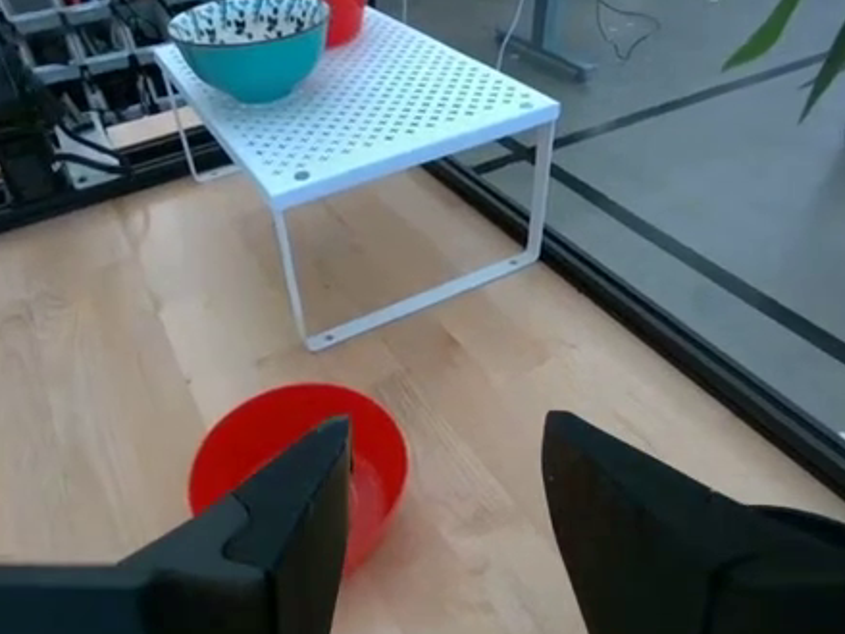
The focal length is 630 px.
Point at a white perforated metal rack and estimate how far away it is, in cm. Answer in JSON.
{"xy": [399, 103], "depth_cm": 45.6}
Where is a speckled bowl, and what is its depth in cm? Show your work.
Location: (253, 51)
Opposite edges: (179, 49), (322, 49)
Apparent size = 322 - 179 = 143 px
Actual size ≈ 9.9 cm
Distance = focal length * actual size / apparent size = 630 * 9.9 / 143 = 43.6 cm
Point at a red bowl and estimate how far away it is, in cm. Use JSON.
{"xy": [266, 424], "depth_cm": 38.2}
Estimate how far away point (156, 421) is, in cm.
42.7
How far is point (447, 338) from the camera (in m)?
0.47
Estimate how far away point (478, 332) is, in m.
0.47
